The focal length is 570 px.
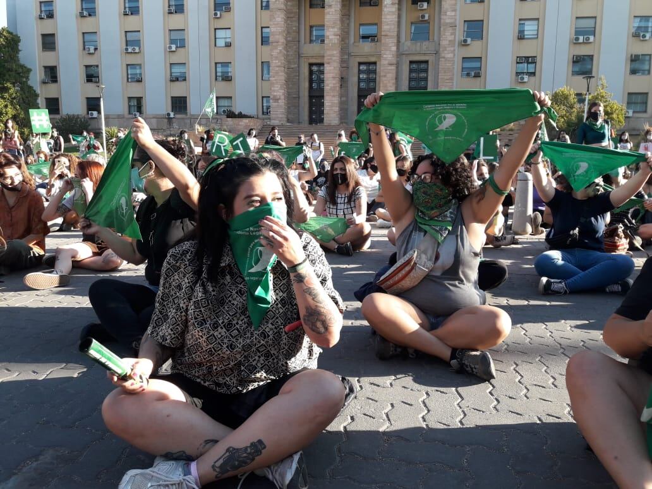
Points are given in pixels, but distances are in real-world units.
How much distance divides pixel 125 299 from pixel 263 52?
1669 inches

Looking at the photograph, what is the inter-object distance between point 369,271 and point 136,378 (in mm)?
5246

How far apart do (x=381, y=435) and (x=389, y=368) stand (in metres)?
0.96

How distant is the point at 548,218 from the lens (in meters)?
8.22

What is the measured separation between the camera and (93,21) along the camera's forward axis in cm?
4569

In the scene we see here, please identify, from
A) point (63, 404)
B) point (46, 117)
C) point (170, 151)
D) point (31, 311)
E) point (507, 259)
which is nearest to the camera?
point (63, 404)

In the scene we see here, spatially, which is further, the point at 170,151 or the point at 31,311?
the point at 31,311

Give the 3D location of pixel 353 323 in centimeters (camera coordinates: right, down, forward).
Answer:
(24, 69, 503)

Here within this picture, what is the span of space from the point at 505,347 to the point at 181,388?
270 cm

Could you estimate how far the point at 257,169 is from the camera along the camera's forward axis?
2508 mm

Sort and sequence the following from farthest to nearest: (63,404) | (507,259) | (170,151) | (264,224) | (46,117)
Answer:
(46,117)
(507,259)
(170,151)
(63,404)
(264,224)

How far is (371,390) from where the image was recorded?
3527 millimetres

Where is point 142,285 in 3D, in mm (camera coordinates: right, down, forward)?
(-1368, 304, 4266)

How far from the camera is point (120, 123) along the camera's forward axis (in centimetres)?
4534

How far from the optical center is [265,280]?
2410 mm

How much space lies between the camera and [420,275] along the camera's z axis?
3.80m

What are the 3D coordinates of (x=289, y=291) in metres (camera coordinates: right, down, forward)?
(-0.16, 0.21, 2.53)

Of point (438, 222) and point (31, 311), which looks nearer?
point (438, 222)

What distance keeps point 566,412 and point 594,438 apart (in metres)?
1.05

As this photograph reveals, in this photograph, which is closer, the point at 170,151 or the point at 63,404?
the point at 63,404

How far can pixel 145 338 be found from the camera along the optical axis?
8.49 feet

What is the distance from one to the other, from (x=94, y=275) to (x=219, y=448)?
536 cm

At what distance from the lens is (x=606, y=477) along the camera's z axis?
8.30 ft
